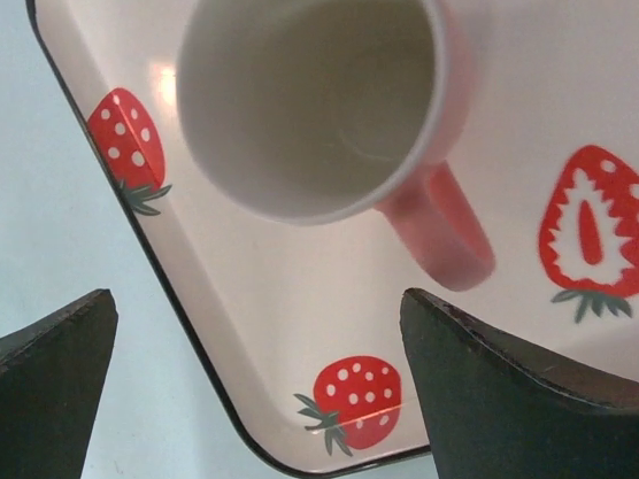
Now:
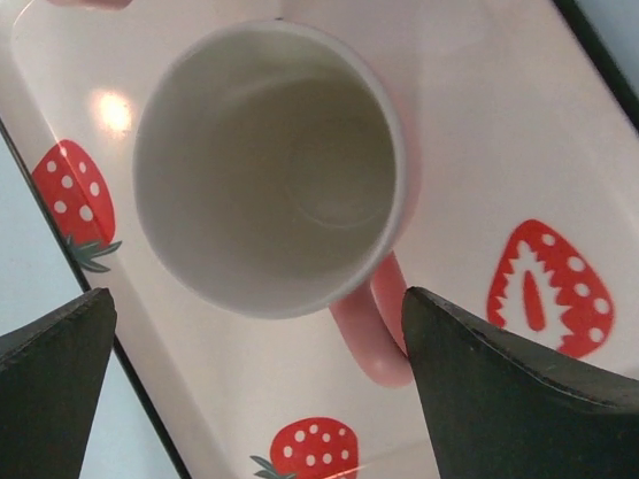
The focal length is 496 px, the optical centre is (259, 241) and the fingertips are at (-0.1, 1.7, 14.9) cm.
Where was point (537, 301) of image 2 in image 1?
[594, 233]
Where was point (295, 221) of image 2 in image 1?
[340, 152]
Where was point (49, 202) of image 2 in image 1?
[104, 149]
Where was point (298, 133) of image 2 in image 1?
[344, 63]
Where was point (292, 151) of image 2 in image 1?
[339, 78]
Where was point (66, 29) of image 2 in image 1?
out of view
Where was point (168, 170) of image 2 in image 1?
[208, 89]
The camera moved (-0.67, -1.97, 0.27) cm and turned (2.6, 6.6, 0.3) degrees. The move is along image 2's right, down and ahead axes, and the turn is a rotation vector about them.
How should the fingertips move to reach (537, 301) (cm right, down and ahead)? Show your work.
Match in image 1: (594, 233)
Lens distortion: small
Corrected for the turn = (594, 233) rotated by (-2.6, -6.6, -0.3) degrees = (517, 254)
Parallax in y = 254 - 301 = -47 px
Pixels from centre = 254 - 241 = 13 px
Depth = (focal length * move down - pixels from centre * move ahead) / parallax = (496 * (-1.97) - 13 * 0.27) / (-47) = (-977.12 - 3.51) / (-47) = -980.63 / (-47) = 20.9 cm
Right of the camera = (x - centre x) * depth / focal length = (537 - 259) * 20.9 / 496 = 11.7 cm
Down from the camera = (y - centre y) * depth / focal length = (301 - 241) * 20.9 / 496 = 2.5 cm
Offset = (right, down, depth) - fingertips = (11.7, 2.5, 20.9) - (-0.1, 1.7, 14.9) = (11.8, 0.8, 6.0) cm
If I closed now, would that point be between the fingertips? no
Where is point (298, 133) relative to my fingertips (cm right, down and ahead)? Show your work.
Match in image 1: (344, 63)
Lens distortion: small
Corrected for the turn = (344, 63) rotated by (-2.6, -6.6, -0.3) degrees = (284, 90)
Parallax in y = 90 - 133 = -43 px
Pixels from centre = 90 - 241 = -151 px
Depth = (focal length * move down - pixels from centre * move ahead) / parallax = (496 * (-1.97) - (-151) * 0.27) / (-43) = (-977.12 - (-40.77)) / (-43) = -936.35 / (-43) = 21.8 cm
Right of the camera = (x - centre x) * depth / focal length = (298 - 259) * 21.8 / 496 = 1.7 cm
Down from the camera = (y - centre y) * depth / focal length = (133 - 241) * 21.8 / 496 = -4.7 cm
Offset = (right, down, depth) - fingertips = (1.7, -4.7, 21.8) - (-0.1, 1.7, 14.9) = (1.8, -6.4, 6.9) cm
If I closed now, would that point be between the fingertips? no
